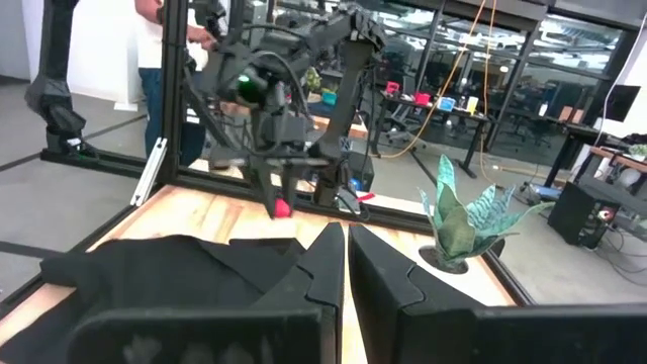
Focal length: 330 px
| pixel column 27, row 175 distance from lens (metres) | 2.3 |
| nearest to cam (pixel column 472, row 111|pixel column 364, row 311) | pixel column 364, row 311 |
| d(pixel column 27, row 175, pixel column 521, row 80) (metres) | 5.4 |
| pixel column 521, row 80 camera range (metres) | 4.4 |
| point-to-point distance pixel column 222, row 239–pixel column 472, row 111 (metres) | 4.1 |
| sensor-to-pixel column 222, row 239 distance (metres) | 0.6 |
